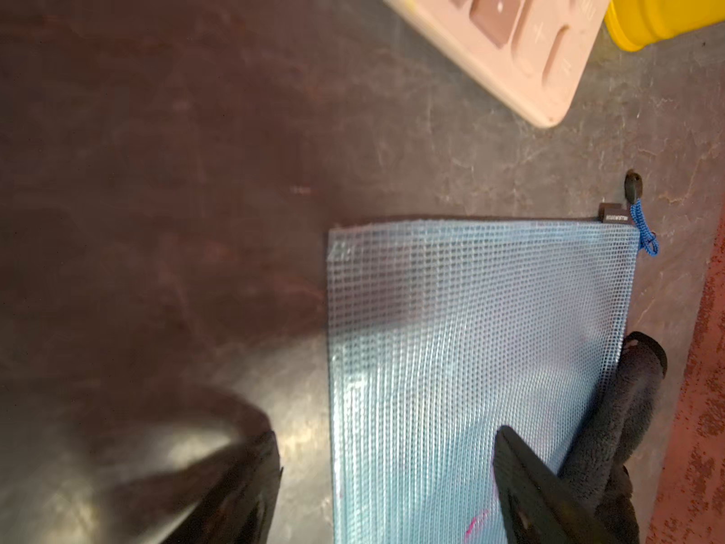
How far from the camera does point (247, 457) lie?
83mm

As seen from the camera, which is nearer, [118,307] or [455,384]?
[118,307]

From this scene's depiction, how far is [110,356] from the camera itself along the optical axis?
77 mm

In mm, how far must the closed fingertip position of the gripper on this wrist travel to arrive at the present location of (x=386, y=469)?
43

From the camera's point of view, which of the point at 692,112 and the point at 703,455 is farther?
the point at 703,455

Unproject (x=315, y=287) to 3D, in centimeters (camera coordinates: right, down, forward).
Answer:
(-1.5, 0.5, 9.9)

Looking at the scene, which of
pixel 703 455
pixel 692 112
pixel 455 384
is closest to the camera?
pixel 455 384

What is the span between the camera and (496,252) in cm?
14.1

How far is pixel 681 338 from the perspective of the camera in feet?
1.090

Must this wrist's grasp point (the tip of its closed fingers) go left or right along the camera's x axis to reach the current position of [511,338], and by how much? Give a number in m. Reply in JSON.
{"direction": "right", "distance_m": 0.072}

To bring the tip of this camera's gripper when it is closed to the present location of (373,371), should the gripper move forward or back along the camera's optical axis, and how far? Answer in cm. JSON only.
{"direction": "forward", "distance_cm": 2.1}

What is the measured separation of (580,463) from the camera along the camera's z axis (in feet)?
0.707

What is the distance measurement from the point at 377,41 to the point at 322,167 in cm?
4.2

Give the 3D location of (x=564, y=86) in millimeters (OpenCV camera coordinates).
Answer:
(86, -74, 122)

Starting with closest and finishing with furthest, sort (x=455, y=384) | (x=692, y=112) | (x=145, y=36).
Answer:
(x=145, y=36) → (x=455, y=384) → (x=692, y=112)

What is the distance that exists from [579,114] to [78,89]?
7.97 inches

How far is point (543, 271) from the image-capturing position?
0.535 feet

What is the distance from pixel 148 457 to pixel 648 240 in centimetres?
32.9

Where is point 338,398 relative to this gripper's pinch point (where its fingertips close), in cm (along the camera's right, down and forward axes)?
(-1.6, -0.7, 1.6)

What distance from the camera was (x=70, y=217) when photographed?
7.0 cm

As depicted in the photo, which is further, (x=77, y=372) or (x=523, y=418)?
(x=523, y=418)

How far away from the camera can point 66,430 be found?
76 mm

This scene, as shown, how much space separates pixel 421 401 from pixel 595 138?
0.172 meters

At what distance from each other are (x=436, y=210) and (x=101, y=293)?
10.2 centimetres

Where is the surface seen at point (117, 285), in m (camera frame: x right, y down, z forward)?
(-0.056, 0.003, 0.076)

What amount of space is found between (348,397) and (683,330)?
1.473 feet

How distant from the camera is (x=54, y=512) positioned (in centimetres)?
7.8
